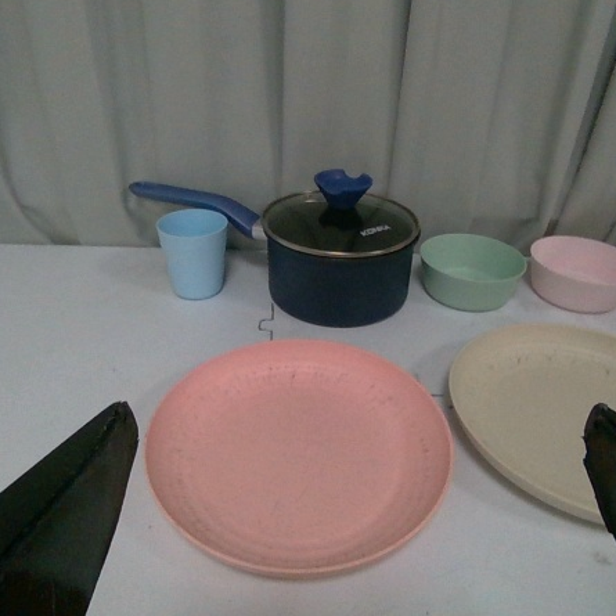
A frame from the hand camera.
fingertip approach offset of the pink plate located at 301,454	22.9cm.
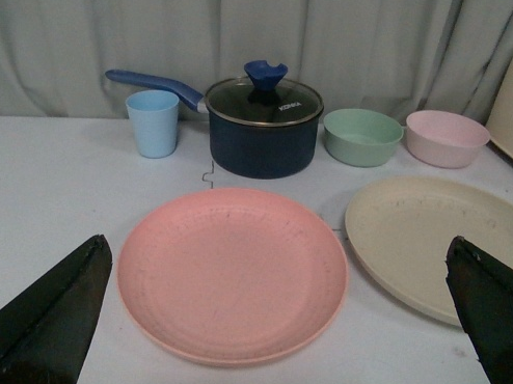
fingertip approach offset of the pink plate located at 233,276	22.7cm.
